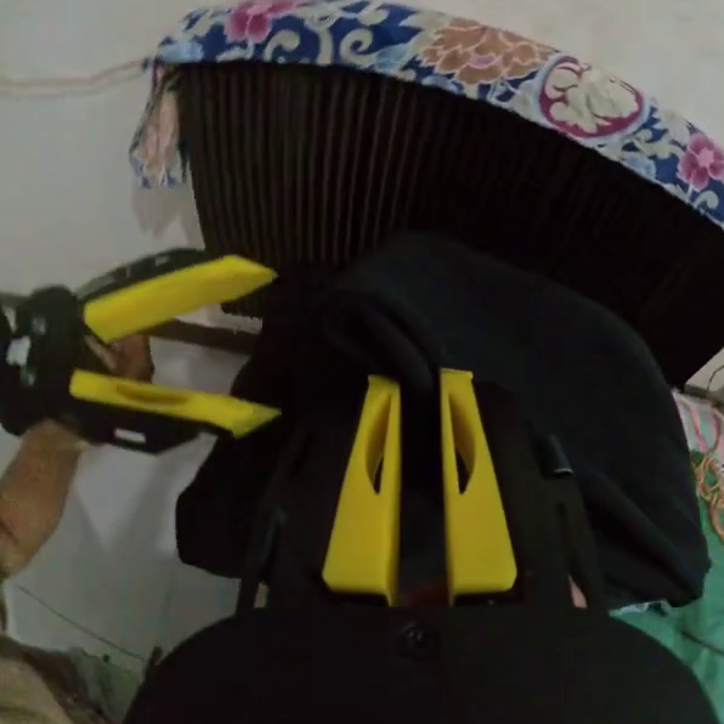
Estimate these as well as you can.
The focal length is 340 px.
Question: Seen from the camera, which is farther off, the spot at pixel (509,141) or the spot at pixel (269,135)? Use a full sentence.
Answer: Between the spot at pixel (509,141) and the spot at pixel (269,135), the greater distance from the camera belongs to the spot at pixel (269,135).

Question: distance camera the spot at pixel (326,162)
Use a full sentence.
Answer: The distance between the lens and the spot at pixel (326,162) is 69.1 cm.

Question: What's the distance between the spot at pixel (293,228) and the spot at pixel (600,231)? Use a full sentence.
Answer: The distance separating the spot at pixel (293,228) and the spot at pixel (600,231) is roughly 74.6 cm.

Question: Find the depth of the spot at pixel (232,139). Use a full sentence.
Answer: The spot at pixel (232,139) has a depth from the camera of 67.6 cm.

